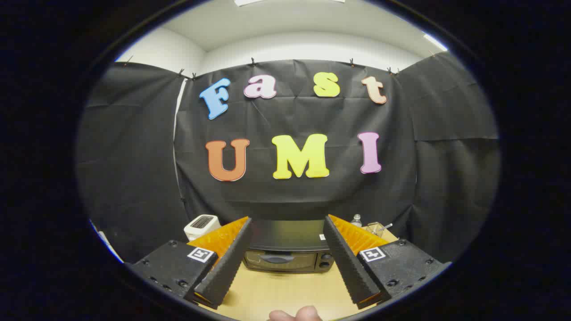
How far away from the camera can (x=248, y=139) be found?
90.0cm

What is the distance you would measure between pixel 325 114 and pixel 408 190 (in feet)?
3.00

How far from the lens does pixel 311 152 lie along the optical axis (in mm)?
898

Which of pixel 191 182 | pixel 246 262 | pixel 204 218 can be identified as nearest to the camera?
pixel 246 262

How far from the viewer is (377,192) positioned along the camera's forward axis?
837mm

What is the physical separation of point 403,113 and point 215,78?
1651 mm

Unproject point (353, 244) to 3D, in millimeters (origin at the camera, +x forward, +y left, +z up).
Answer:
(81, -47, -70)

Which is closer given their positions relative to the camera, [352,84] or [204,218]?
[204,218]

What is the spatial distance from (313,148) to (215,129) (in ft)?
2.28

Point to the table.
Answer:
(286, 289)

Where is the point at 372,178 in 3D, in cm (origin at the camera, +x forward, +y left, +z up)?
(84.4, -55.8, -11.6)

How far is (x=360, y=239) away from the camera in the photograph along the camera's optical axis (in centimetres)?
8.7

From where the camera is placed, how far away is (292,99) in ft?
3.02

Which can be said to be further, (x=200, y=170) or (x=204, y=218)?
(x=200, y=170)

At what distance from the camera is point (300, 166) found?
890 millimetres

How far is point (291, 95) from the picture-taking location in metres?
0.92

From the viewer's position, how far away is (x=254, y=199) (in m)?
0.86

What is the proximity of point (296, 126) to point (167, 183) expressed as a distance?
41.59 inches
